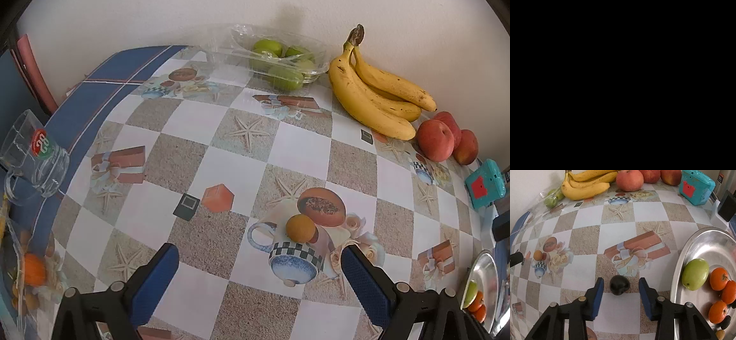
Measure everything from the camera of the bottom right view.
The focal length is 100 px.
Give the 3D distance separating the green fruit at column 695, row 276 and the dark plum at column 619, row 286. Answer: 97 millimetres
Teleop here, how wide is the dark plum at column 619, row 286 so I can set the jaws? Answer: 26 millimetres
